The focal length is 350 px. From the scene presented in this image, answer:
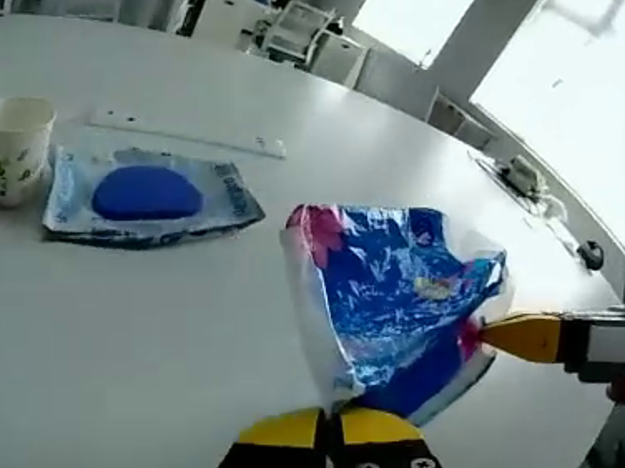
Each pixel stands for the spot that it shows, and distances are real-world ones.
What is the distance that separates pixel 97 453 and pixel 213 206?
0.253 m

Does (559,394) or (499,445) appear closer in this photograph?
(499,445)

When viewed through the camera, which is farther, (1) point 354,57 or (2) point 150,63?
(1) point 354,57

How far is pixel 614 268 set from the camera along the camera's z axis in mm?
1534

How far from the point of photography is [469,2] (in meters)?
2.526

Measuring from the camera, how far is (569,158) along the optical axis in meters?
1.863

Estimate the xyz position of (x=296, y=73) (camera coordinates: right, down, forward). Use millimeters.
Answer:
(-51, -478, 972)

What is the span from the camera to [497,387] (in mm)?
345

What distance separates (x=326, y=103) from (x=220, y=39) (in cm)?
249.0

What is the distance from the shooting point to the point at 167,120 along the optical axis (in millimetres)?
450

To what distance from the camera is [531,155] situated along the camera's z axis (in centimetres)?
206.6

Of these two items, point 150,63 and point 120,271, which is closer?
point 120,271

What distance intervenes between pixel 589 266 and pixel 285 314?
1.435 metres

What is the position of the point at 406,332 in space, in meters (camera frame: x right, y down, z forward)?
(0.039, 0.041, 0.139)

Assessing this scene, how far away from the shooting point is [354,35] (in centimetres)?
386.4

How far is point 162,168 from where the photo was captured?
346 mm

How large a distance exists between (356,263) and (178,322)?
0.157 metres

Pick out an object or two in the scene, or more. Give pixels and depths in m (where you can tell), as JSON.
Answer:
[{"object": "white table", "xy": [37, 322], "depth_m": 0.182}, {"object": "white strip", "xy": [187, 135], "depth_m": 0.443}, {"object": "paper cup", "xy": [15, 150]}]
